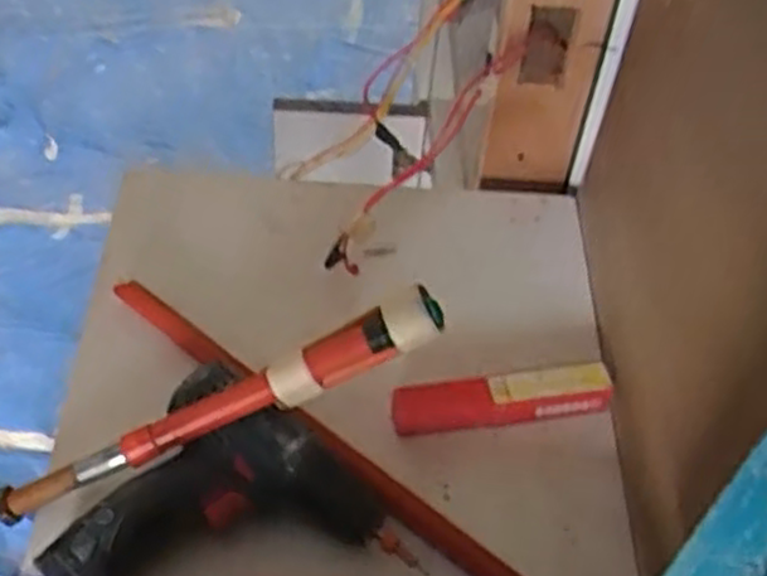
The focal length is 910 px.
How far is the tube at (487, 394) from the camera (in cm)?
66.7
